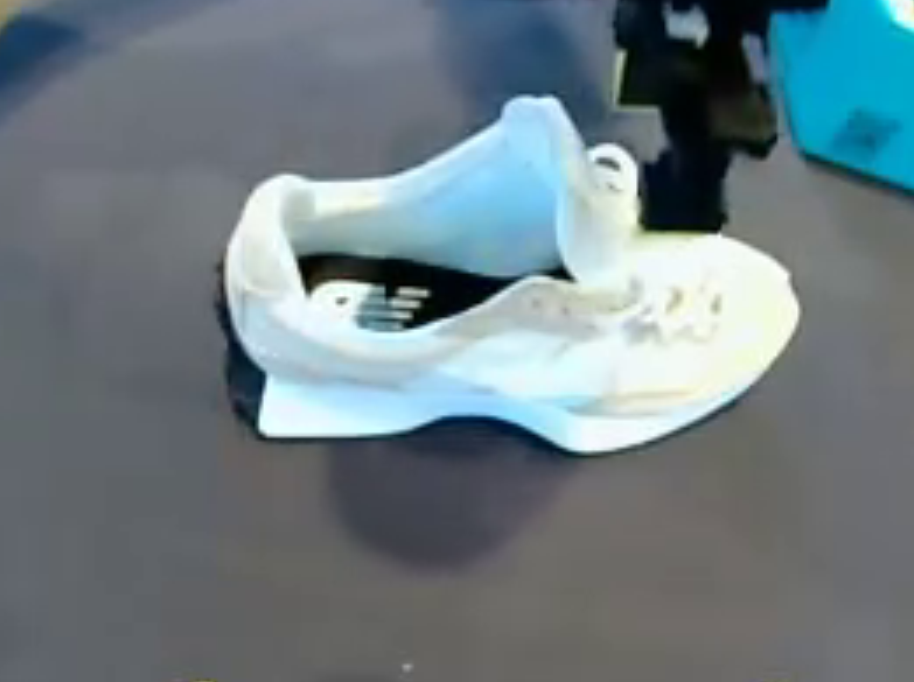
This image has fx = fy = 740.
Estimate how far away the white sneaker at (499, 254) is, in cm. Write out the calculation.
Actual size ≈ 14.3 cm
Edge pixels: (471, 140), (545, 439)
Size in pixels = √((545 − 471)² + (439 − 140)²) = 308 px
Depth = focal length × actual size / size in pixels = 740 × 14.3 / 308 = 34.4 cm
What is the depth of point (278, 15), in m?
0.468
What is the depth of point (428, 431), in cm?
36.2
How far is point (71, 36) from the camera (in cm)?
43.8
